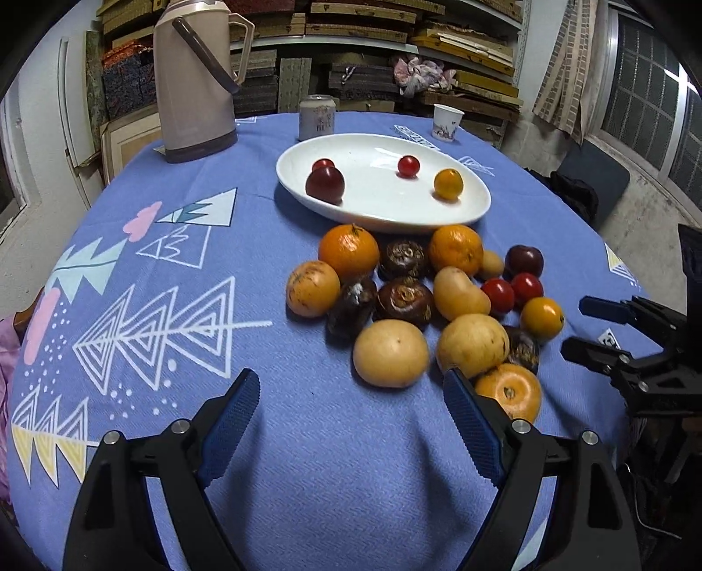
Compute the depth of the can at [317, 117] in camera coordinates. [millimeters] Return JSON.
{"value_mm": 382}
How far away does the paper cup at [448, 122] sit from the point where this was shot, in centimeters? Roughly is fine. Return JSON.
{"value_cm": 49}
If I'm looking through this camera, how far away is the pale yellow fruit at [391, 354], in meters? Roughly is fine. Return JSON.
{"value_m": 0.14}
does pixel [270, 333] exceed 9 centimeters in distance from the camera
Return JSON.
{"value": true}
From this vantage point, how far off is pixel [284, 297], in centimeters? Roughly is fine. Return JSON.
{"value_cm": 20}
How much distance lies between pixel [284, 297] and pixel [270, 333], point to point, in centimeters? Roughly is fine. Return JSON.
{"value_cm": 3}
